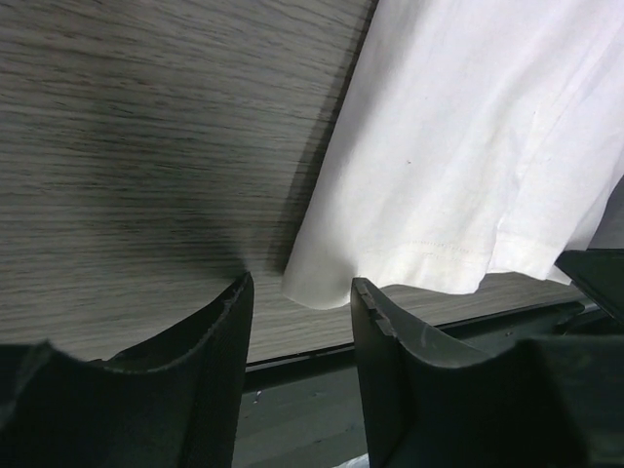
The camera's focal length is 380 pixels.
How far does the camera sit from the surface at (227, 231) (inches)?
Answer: 5.3
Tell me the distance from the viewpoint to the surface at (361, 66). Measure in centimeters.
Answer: 12.6
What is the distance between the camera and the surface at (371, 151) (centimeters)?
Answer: 14.3
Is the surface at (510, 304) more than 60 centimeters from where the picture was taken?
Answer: No
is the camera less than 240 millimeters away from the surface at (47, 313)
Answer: Yes
